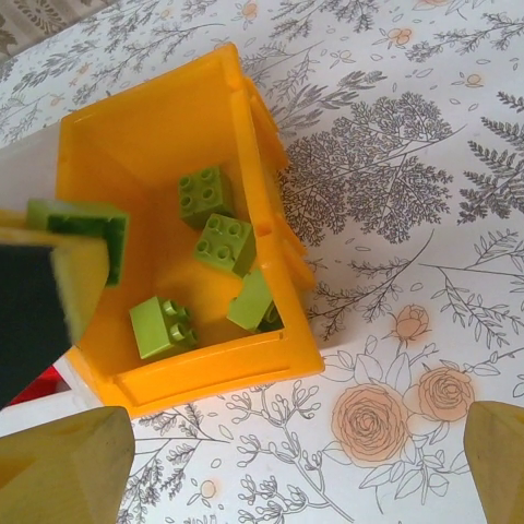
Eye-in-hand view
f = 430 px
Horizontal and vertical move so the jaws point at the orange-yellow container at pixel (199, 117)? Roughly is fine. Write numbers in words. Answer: left: two inches; up: two inches
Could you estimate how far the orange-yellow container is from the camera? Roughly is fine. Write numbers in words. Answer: eleven inches
